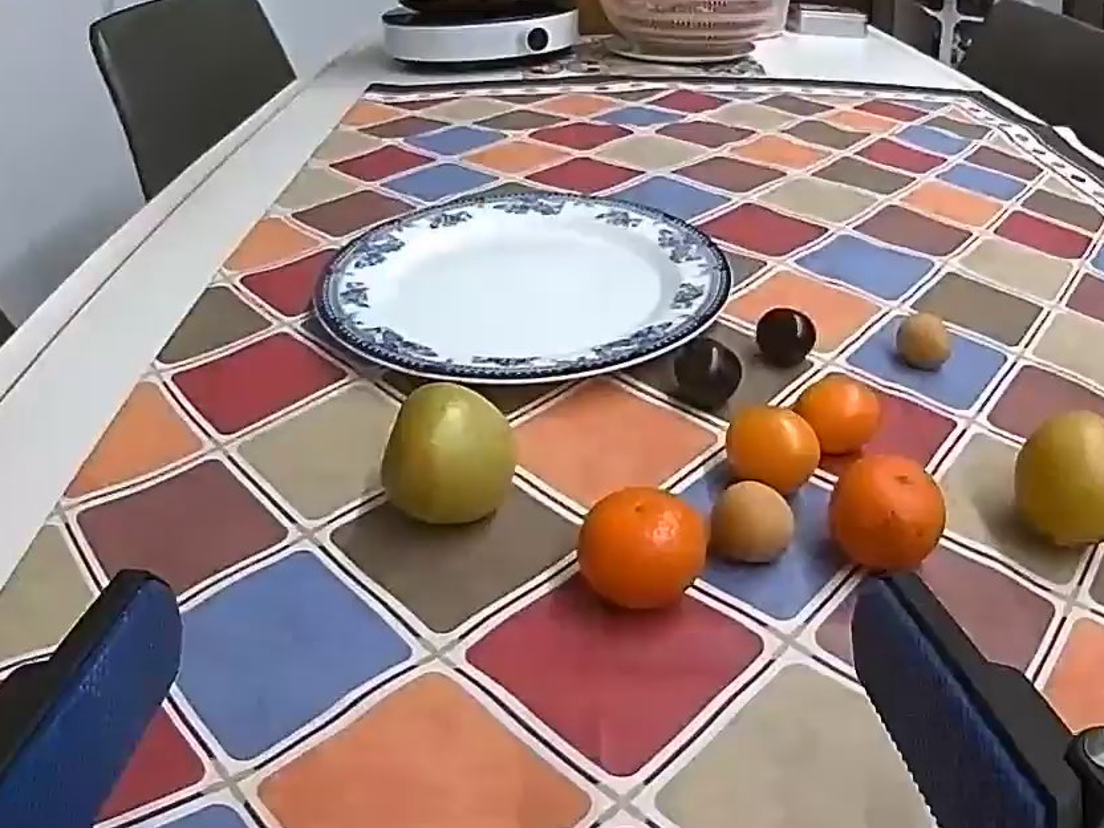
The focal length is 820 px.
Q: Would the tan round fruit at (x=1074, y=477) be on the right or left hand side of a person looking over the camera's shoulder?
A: Right
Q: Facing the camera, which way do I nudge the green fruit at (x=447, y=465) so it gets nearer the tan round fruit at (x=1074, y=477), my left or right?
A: Left
